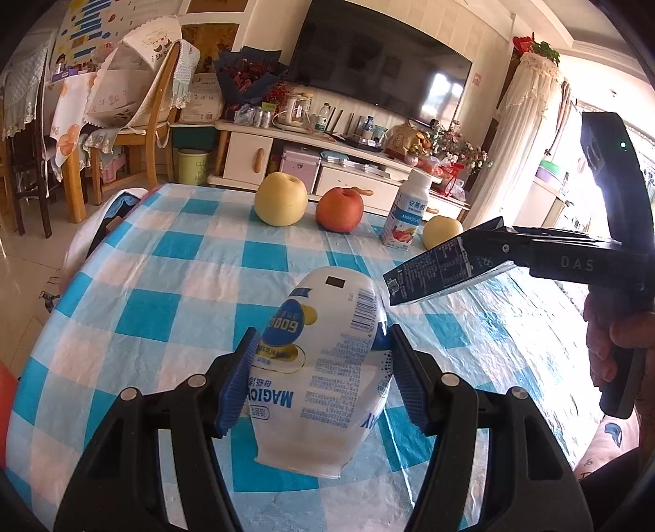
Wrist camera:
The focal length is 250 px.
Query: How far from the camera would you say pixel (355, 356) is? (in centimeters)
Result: 9.7 cm
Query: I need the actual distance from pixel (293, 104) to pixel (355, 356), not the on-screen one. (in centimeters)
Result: 140.6 cm
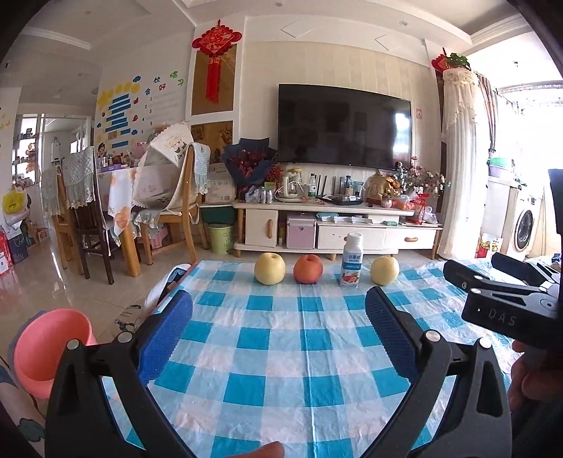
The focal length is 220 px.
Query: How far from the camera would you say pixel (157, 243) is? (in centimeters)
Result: 173.2 cm
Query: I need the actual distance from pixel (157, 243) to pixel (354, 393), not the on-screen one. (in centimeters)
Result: 193.0 cm
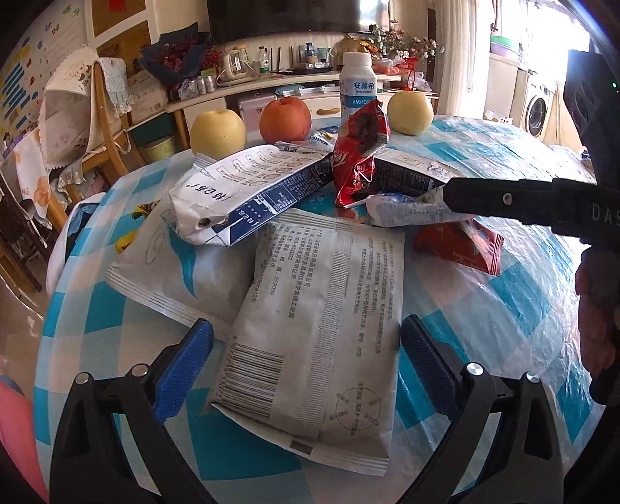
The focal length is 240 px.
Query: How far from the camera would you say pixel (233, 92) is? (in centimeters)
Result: 102.4 cm
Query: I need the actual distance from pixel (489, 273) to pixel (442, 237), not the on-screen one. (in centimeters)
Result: 4.2 cm
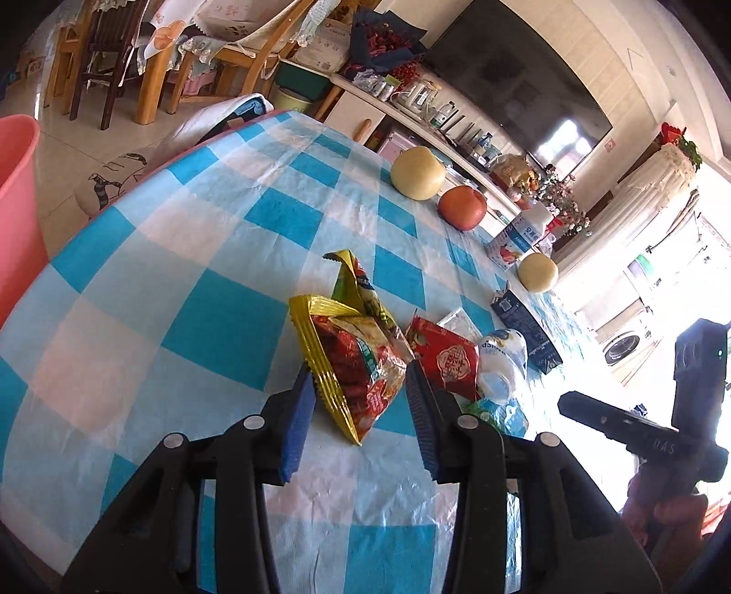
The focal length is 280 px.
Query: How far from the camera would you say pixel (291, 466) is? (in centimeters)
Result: 6.8 cm
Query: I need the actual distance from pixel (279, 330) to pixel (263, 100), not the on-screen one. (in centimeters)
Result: 34.6 cm
